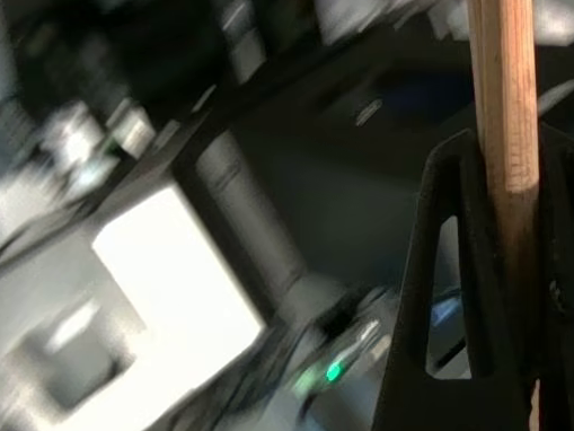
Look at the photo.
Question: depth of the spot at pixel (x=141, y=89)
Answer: around 30.2 inches

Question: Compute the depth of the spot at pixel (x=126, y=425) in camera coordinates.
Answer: around 20.8 inches

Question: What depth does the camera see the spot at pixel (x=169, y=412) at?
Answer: around 21.3 inches

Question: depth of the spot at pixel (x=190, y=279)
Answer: around 20.2 inches

